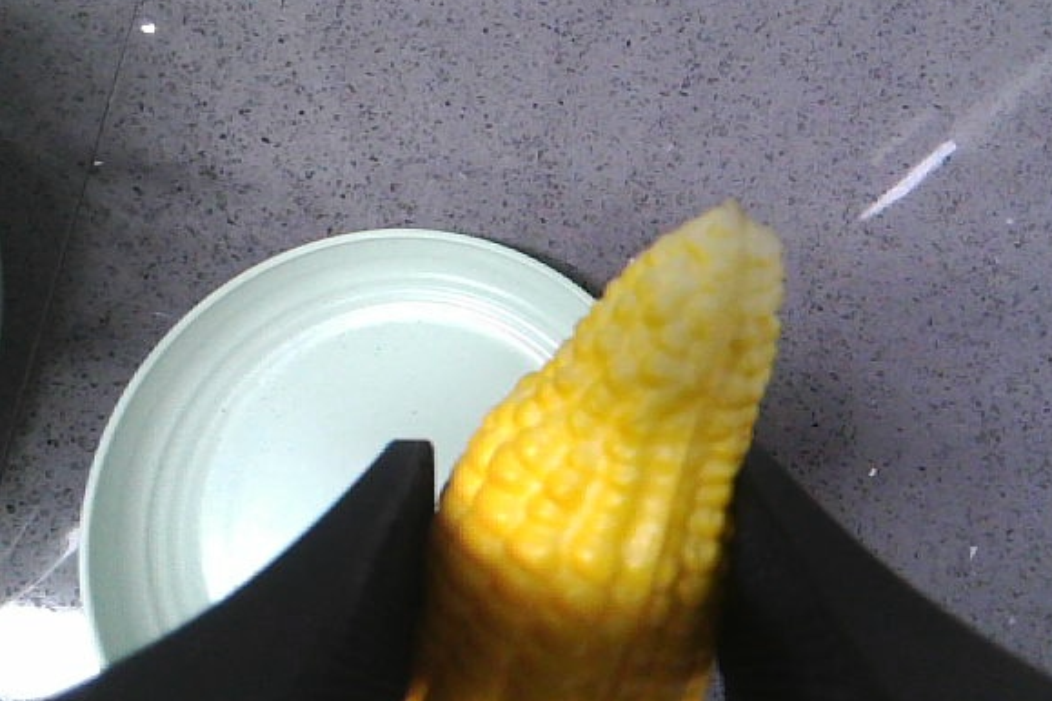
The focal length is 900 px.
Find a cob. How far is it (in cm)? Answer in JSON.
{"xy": [580, 542], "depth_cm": 9.4}
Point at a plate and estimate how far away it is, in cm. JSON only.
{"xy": [366, 338], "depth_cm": 32.9}
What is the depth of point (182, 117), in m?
0.354
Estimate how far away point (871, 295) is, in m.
0.368
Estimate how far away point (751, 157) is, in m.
0.377
